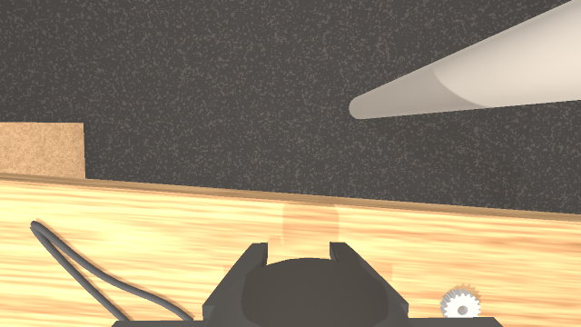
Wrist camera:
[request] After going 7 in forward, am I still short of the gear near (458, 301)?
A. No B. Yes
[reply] A
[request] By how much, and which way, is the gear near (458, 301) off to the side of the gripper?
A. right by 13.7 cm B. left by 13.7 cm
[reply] A
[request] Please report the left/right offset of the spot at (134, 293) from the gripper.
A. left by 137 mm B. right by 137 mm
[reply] A
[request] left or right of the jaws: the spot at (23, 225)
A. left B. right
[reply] A
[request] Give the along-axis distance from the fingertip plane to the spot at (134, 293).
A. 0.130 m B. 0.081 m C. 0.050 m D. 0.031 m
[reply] B
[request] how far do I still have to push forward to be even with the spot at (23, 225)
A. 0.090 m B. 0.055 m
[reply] A
